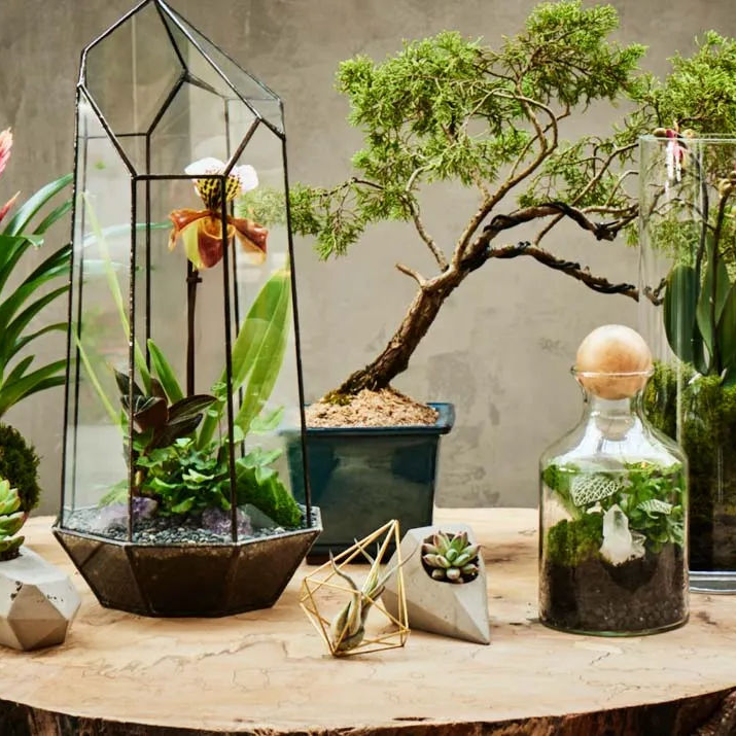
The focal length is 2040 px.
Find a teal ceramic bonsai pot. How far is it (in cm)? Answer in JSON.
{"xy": [369, 477], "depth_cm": 198.5}
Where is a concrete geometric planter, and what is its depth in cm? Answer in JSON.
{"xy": [1, 597], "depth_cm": 164.7}
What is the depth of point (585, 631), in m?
1.71
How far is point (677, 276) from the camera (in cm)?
188.1
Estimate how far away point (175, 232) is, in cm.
176.8
